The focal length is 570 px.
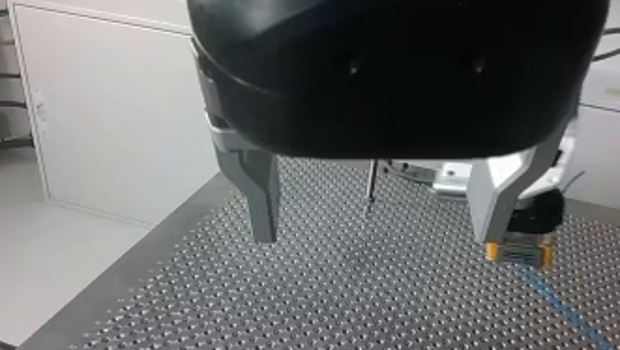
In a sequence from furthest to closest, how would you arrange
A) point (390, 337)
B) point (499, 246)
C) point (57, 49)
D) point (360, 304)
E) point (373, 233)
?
point (57, 49) > point (373, 233) > point (360, 304) > point (390, 337) > point (499, 246)

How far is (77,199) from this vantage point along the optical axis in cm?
214.9

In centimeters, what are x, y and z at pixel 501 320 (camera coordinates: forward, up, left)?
(66.7, -17.5, -22.9)

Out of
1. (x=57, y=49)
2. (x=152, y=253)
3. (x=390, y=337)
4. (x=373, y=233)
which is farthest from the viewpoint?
(x=57, y=49)

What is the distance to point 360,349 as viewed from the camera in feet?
2.00

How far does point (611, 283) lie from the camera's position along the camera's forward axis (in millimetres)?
749

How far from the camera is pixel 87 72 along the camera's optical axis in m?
1.88

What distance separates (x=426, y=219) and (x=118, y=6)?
1.38 meters

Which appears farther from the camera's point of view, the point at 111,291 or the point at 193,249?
the point at 193,249

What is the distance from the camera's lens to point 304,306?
26.21 inches

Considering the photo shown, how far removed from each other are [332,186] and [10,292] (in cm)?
131.0

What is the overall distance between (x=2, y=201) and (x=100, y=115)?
2.061ft

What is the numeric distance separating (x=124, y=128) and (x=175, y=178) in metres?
0.23

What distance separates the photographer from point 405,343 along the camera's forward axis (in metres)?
0.62

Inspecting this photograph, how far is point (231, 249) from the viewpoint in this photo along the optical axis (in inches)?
29.66

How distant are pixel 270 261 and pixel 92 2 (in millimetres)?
1444

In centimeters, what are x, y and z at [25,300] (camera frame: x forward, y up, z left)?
(174.4, -38.0, 85.7)

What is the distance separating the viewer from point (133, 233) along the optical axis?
210.0cm

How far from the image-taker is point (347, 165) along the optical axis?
1004 mm

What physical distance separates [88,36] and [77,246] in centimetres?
70.7

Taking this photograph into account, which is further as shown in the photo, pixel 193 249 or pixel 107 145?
pixel 107 145

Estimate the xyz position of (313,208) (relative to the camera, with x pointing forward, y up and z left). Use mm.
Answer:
(866, -51, -6)

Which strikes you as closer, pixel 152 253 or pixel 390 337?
pixel 390 337
